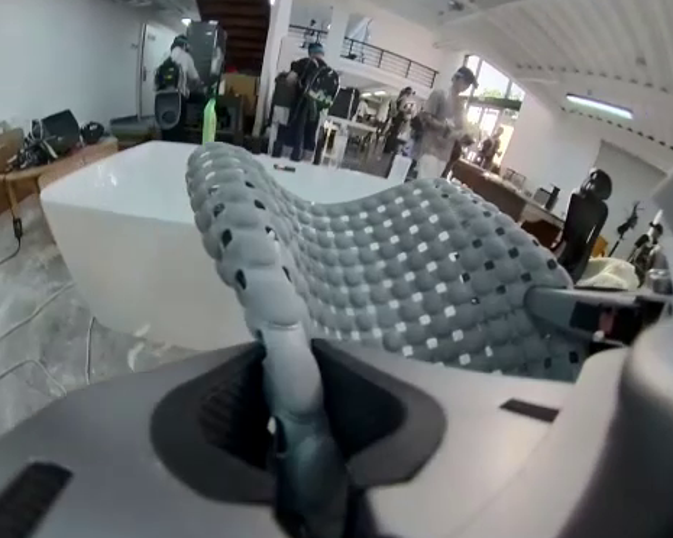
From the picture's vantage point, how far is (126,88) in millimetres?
1942

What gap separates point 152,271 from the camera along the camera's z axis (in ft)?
1.45

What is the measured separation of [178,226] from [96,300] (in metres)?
0.56

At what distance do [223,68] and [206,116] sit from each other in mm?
3055

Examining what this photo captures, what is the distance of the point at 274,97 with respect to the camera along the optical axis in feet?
8.14

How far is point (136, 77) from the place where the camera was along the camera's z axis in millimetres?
2024

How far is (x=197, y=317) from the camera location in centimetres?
58.1

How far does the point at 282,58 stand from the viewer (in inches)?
107.85

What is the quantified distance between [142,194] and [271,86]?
3495mm

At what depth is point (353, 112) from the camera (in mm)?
2958

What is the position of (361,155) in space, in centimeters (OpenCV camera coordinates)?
(45.0, -182.3, 327.9)

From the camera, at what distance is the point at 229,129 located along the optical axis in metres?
2.45

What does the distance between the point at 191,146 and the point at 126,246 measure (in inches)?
28.27

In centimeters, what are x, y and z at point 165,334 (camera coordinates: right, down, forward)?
(-59.3, 26.2, 63.7)

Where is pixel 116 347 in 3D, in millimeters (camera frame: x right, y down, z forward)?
(-793, 340, 565)

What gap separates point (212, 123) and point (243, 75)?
96.98 inches

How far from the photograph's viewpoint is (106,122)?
1.84 m

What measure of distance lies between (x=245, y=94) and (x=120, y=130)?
215.4 cm
